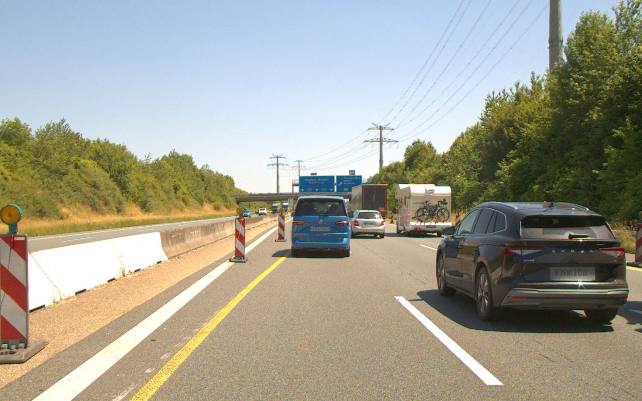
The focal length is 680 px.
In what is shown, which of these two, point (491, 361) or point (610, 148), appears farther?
point (610, 148)

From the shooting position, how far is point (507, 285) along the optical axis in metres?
8.61

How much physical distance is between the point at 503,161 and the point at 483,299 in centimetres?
5074

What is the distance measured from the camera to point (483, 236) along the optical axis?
9.93 metres

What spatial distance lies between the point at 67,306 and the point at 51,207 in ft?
195

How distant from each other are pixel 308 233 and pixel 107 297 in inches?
392

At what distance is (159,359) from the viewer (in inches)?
270

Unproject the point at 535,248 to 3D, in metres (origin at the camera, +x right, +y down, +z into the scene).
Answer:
(2.68, 0.58, 8.48)

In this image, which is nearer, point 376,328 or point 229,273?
point 376,328

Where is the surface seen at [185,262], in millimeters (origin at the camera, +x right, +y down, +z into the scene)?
(-3759, 1642, 18863)

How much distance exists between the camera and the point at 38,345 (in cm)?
700

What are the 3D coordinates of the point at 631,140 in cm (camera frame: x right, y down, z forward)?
(1590, -292, 3477)

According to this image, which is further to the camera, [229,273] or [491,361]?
[229,273]

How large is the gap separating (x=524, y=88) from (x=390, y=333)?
6882 centimetres

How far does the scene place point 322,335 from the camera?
8.17m

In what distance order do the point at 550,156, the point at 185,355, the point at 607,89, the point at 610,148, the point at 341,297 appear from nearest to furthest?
the point at 185,355 < the point at 341,297 < the point at 610,148 < the point at 607,89 < the point at 550,156

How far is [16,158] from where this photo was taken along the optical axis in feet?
225

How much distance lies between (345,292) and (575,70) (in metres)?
42.6

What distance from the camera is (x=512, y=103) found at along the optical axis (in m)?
74.2

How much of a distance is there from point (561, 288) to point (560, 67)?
1806 inches

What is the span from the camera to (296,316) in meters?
9.54

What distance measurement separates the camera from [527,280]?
8448 mm

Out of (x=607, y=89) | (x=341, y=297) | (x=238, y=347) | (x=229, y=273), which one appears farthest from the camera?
(x=607, y=89)
